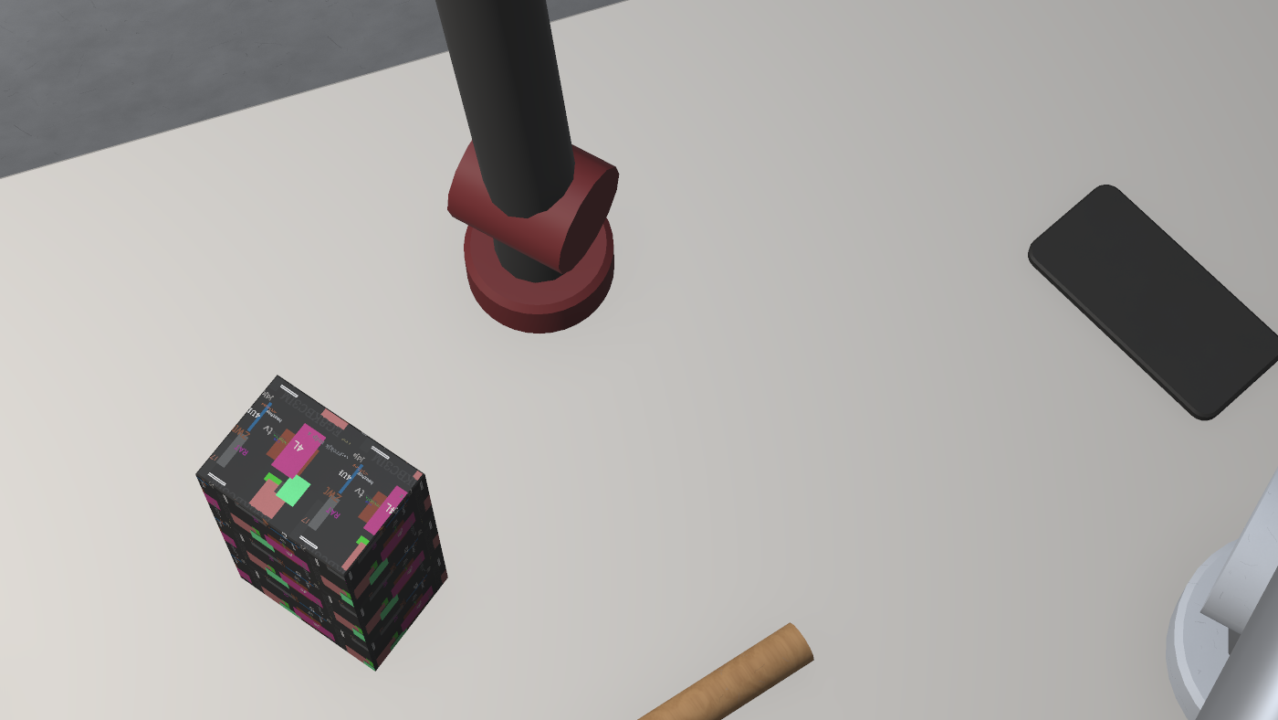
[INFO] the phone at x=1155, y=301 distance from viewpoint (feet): 5.1
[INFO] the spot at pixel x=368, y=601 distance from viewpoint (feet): 4.6
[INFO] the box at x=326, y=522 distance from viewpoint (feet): 4.4
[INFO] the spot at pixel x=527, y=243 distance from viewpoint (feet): 4.8
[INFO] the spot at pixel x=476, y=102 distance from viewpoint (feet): 4.4
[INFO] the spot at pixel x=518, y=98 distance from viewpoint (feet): 4.3
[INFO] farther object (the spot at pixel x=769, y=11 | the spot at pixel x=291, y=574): spot at pixel x=769, y=11
